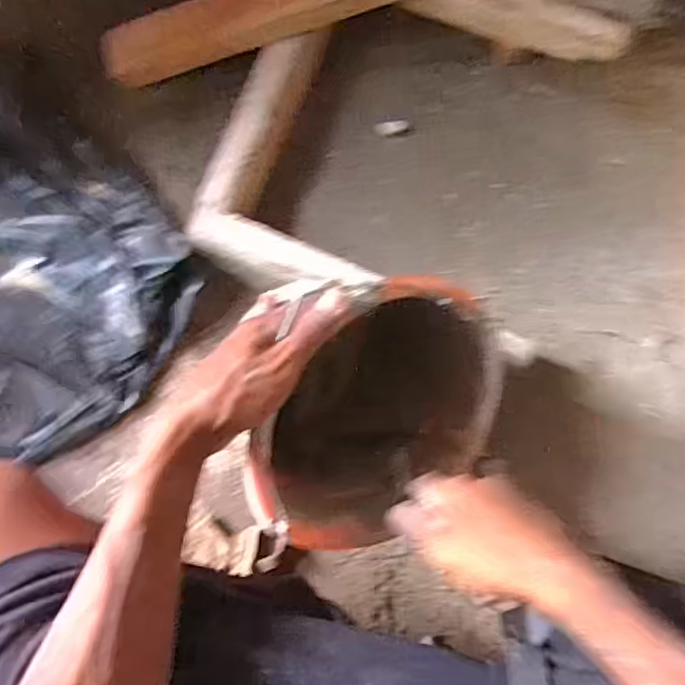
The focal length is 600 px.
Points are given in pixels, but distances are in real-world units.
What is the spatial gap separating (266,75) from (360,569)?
53.2cm

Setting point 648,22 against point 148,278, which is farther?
point 648,22

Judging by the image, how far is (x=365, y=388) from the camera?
23.71 inches

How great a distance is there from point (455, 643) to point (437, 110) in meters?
0.590

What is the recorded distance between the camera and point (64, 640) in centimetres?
30.6

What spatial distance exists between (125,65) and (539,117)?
483 millimetres

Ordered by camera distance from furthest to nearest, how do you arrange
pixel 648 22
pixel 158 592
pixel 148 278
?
pixel 648 22, pixel 148 278, pixel 158 592

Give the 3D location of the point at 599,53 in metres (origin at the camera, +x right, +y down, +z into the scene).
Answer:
(0.263, -0.296, 0.613)

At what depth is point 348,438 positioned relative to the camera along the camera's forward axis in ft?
1.972

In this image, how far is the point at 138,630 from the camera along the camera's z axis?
31.7 centimetres

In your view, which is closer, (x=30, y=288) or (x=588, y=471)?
(x=30, y=288)

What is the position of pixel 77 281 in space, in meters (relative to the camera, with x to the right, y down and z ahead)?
(-0.289, -0.067, 0.651)

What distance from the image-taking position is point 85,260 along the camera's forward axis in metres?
0.652

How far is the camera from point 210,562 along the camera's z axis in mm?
616

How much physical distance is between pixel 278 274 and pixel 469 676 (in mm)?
402

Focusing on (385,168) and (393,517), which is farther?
(385,168)

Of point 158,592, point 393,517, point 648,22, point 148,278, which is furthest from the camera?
point 648,22

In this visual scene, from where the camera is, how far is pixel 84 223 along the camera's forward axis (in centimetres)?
65.7

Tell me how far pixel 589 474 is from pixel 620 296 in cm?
21.7

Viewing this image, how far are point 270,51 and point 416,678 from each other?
0.588 metres

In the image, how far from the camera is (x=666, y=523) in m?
0.699

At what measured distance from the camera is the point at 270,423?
0.432 metres

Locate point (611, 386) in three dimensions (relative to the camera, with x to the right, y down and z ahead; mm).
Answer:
(317, 52, 706)
